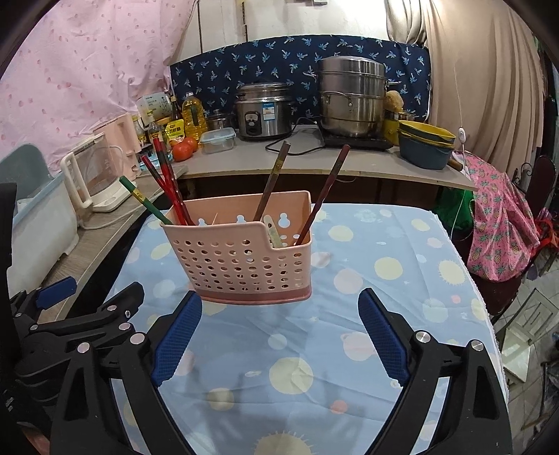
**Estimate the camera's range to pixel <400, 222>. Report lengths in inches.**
17

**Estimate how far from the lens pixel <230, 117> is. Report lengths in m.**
1.00

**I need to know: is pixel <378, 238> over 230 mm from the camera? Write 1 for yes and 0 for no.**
1

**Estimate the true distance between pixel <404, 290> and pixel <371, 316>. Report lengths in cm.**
27

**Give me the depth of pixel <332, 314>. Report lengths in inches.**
11

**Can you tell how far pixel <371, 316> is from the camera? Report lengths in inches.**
3

